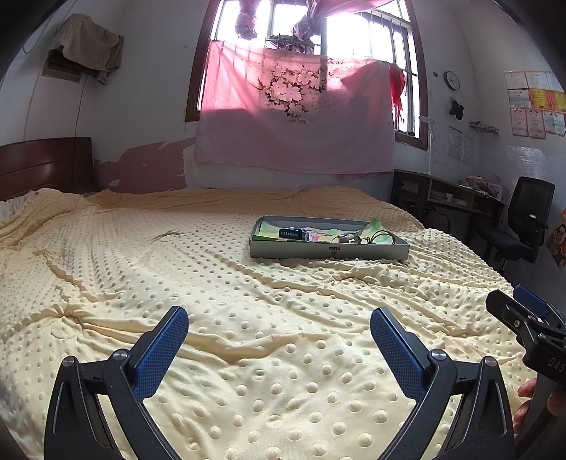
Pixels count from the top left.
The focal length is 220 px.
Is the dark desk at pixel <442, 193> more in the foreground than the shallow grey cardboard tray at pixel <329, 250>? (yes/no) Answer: no
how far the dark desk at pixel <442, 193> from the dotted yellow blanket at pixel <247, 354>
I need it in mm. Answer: I'd say 1472 millimeters.
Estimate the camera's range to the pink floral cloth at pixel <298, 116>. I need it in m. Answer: Estimated at 1.209 meters.
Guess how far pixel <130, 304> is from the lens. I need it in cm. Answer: Roughly 22.6 centimeters.
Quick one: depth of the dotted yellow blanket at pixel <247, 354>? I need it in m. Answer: About 0.189 meters from the camera.
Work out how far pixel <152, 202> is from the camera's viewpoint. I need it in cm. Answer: That's 109.4 centimeters.
